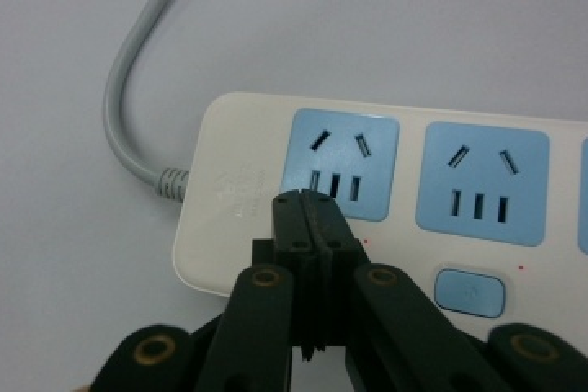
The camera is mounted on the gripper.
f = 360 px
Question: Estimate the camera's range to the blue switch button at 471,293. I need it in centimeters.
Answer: about 10.0cm

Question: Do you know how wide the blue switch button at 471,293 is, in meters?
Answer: about 0.011m

